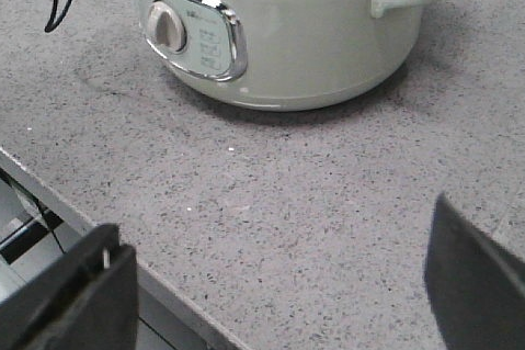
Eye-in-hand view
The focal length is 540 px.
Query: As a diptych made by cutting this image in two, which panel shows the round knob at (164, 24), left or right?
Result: left
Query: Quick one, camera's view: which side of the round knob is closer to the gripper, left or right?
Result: right
